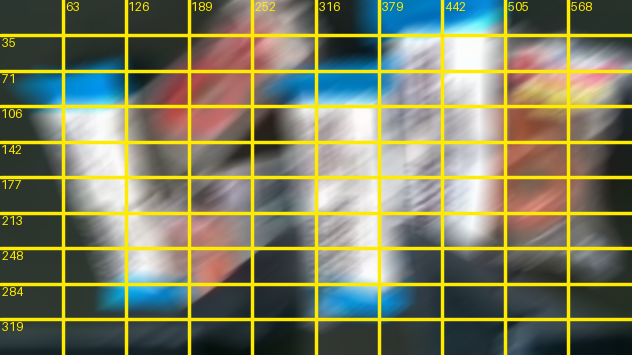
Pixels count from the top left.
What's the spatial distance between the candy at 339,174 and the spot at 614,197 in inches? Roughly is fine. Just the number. 3
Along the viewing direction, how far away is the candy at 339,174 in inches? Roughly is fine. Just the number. 5
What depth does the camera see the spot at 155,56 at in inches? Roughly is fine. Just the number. 5
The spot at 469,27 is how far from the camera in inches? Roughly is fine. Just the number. 4
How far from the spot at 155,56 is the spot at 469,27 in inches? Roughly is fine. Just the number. 4
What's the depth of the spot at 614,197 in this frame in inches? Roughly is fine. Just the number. 5
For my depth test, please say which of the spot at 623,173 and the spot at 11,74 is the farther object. spot at 11,74
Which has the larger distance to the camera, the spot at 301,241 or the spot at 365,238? spot at 365,238
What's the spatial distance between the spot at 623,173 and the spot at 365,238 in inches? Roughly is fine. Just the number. 3
